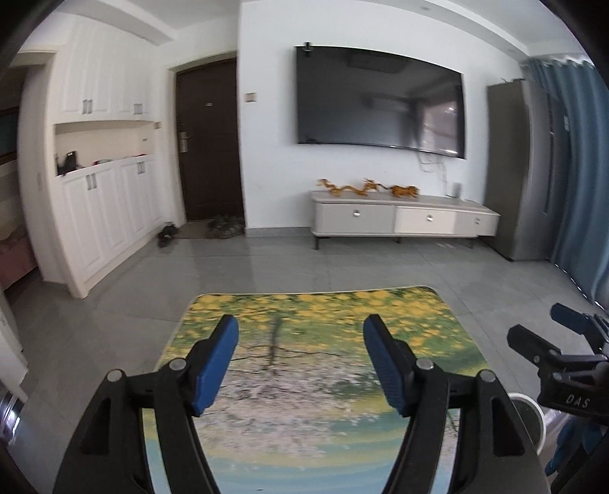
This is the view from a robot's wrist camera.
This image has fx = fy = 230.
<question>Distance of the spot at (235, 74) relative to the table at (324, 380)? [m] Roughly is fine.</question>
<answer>About 2.8 m apart.</answer>
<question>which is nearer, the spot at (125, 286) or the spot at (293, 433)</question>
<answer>The spot at (293, 433) is closer to the camera.</answer>
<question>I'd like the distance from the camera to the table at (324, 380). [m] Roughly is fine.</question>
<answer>About 0.3 m.</answer>
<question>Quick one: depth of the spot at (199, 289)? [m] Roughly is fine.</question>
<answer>Its depth is about 1.4 m.</answer>
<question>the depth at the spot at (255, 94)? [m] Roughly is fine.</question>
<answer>1.6 m from the camera.</answer>
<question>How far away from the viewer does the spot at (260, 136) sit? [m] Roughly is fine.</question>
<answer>1.7 m, roughly.</answer>
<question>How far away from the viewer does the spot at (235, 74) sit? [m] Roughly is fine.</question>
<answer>Depth: 1.9 m.</answer>
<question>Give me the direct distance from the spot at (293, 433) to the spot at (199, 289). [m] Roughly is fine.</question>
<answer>About 1.3 m.</answer>
